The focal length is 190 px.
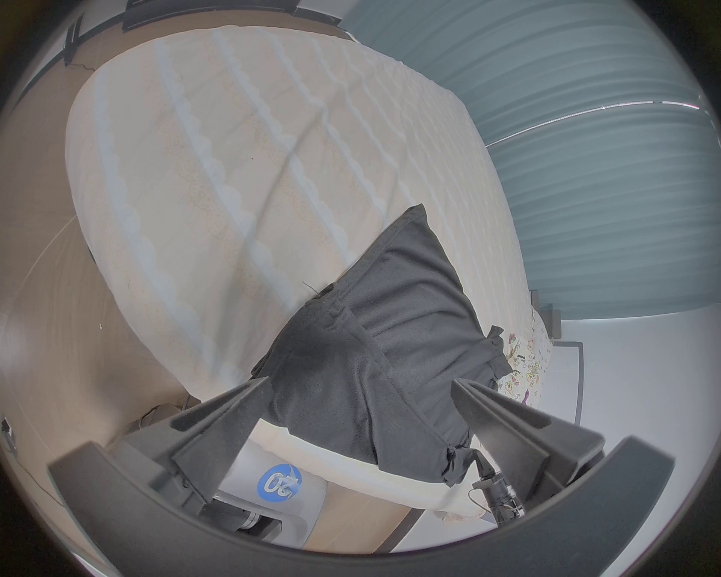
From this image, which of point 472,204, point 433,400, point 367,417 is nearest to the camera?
point 367,417

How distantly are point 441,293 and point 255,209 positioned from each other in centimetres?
27.3

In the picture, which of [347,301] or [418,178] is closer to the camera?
[347,301]

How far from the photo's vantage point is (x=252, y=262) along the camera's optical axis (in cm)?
14.2

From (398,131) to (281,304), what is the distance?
359mm

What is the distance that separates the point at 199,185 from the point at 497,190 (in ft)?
3.789

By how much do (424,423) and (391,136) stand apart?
0.461 meters

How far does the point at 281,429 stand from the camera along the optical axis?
0.146m

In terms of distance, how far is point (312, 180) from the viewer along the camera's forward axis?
18.1 cm

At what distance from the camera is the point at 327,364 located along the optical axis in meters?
0.165

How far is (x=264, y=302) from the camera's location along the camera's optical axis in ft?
0.481

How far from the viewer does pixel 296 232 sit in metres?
0.168

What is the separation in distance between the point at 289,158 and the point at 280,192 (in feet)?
0.135

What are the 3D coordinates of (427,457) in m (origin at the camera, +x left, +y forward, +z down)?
(-0.113, 0.251, 0.282)

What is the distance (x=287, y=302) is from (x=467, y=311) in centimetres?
34.5

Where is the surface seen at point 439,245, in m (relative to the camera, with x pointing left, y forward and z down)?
(-0.129, 0.299, -0.068)

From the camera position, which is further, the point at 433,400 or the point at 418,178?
the point at 418,178

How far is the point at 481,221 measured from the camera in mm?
506

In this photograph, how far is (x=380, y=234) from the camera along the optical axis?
0.763 feet

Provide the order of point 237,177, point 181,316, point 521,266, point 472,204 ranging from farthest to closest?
point 521,266 > point 472,204 > point 237,177 > point 181,316

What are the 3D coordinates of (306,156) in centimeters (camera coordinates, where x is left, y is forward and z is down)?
(5.6, 17.7, -13.9)

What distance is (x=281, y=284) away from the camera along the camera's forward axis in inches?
6.18

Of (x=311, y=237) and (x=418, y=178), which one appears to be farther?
(x=418, y=178)
